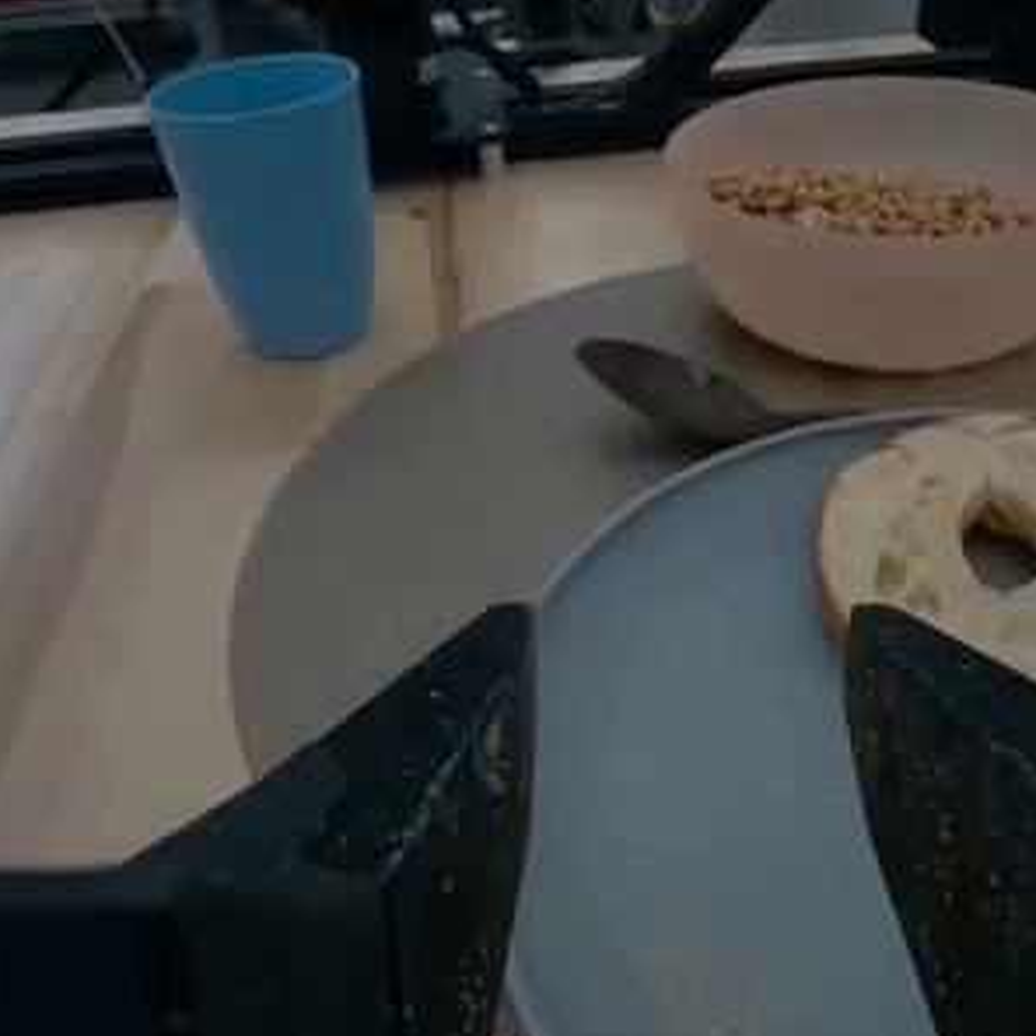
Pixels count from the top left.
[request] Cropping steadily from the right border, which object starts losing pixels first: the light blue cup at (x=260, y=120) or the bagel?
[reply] The bagel
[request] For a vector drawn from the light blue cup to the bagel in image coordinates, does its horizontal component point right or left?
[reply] Right
